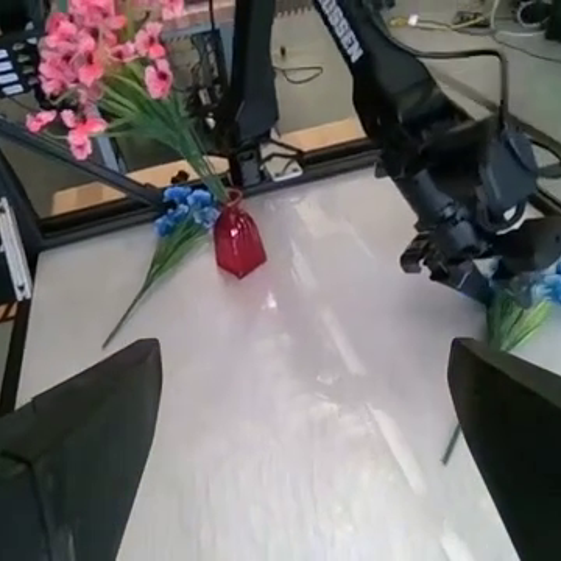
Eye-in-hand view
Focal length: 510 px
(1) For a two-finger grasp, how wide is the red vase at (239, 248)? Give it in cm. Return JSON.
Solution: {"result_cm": 5.5}
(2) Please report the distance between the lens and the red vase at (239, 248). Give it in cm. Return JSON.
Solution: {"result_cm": 66.3}
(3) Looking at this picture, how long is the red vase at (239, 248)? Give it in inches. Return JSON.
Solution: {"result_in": 3.8}
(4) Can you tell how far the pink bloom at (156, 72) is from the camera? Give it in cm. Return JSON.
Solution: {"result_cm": 46.9}
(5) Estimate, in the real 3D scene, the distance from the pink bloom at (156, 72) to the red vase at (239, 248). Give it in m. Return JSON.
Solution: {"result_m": 0.256}
